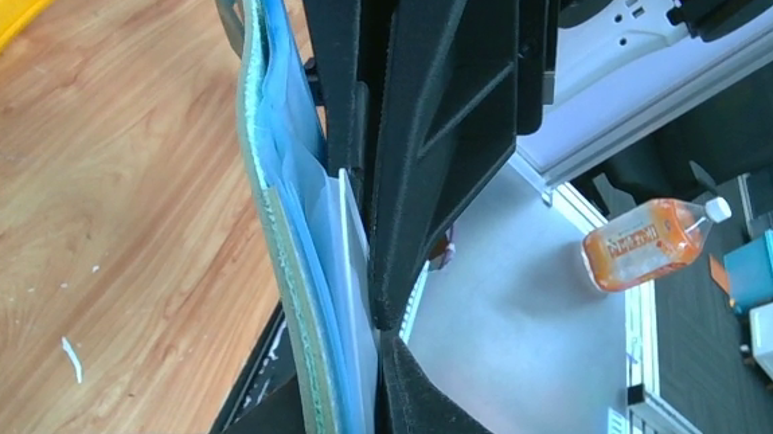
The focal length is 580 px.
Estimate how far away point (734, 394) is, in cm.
323.4
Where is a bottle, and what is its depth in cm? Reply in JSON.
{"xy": [645, 245], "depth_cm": 81.6}
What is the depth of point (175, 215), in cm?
49.3
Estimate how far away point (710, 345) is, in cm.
328.6
